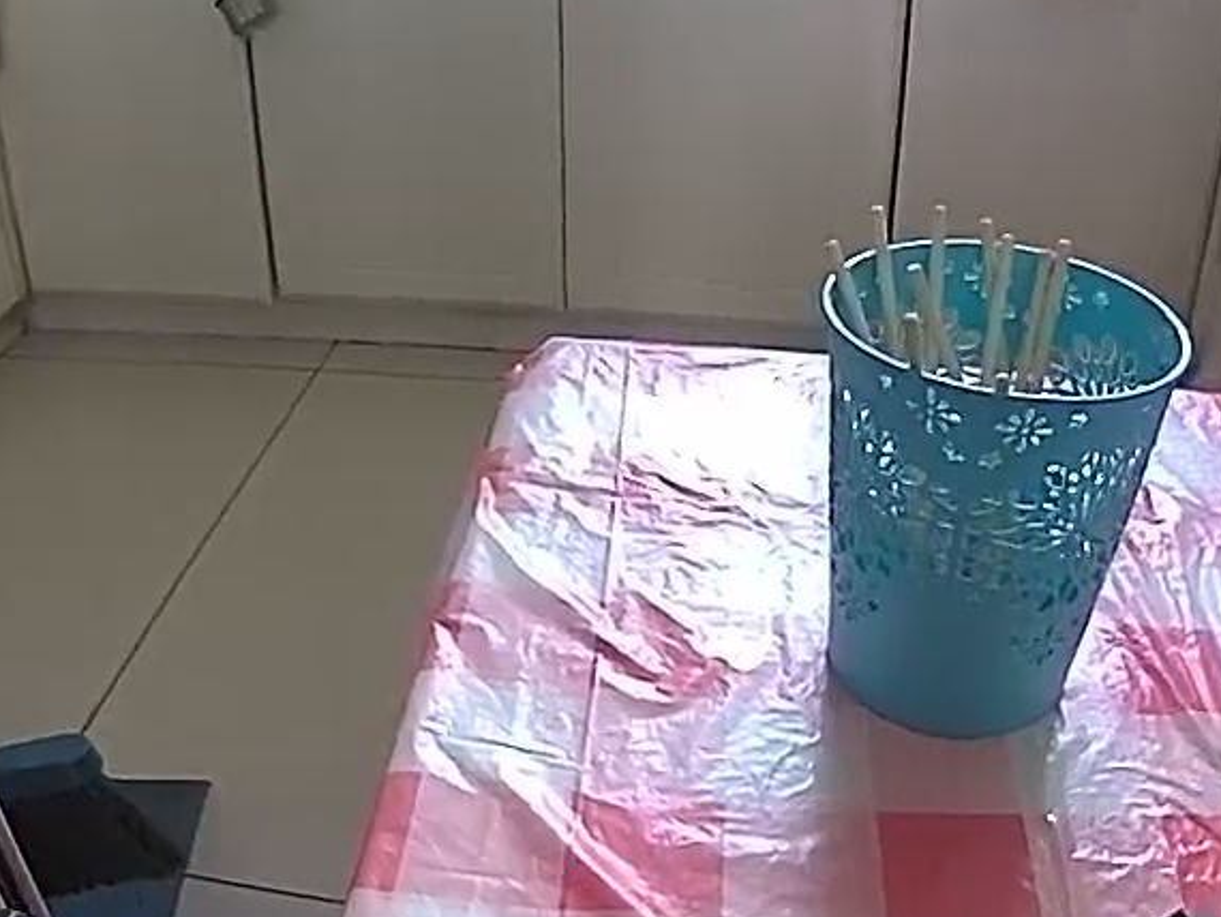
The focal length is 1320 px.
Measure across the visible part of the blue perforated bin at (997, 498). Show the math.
Physical size ~ 10.8 cm
Opposite edges: (830, 493), (1130, 505)
Size in pixels = sqrt((1130 - 830)**2 + (505 - 493)**2) = 300 px
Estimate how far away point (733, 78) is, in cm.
135.2
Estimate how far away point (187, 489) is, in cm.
140.2
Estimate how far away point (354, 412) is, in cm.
152.5
